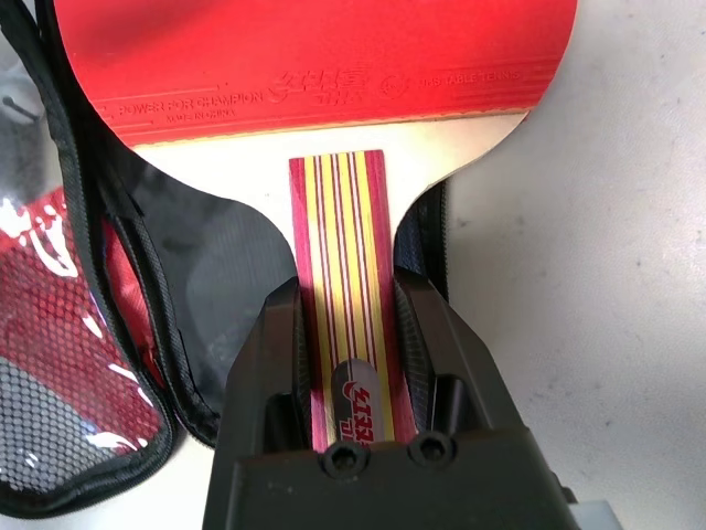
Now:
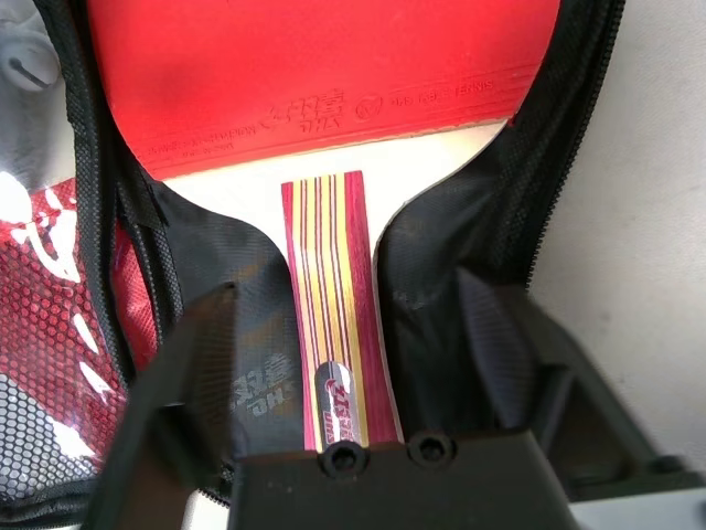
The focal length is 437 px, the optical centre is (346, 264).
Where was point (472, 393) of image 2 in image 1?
hidden
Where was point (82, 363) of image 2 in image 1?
[88, 347]
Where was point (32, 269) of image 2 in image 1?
[37, 269]
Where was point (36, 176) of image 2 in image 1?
[30, 187]
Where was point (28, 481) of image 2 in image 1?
[57, 472]
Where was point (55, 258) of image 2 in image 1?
[55, 257]
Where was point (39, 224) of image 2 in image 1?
[37, 229]
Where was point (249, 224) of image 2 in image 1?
[208, 191]
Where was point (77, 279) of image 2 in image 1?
[75, 272]
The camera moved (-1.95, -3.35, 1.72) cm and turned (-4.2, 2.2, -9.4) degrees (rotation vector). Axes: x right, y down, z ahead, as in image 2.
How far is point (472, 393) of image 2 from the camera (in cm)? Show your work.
Same point in image 1: hidden, so can't triangulate
Estimated depth: about 13.3 cm
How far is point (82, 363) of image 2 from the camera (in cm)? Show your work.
Same point in image 1: (88, 347)
Lens distortion: small
Without the rotation = (88, 347) rotated by (4.2, -2.2, 9.4) degrees = (59, 271)
Disparity in y = 271 - 363 = -92 px
Pixels from centre = 271 - 264 = 7 px
Depth = (focal length * move down - pixels from centre * move ahead) / disparity = (437 * (-3.35) - 7 * 1.72) / (-92) = (-1463.95 - 12.04) / (-92) = -1475.99 / (-92) = 16.0 cm
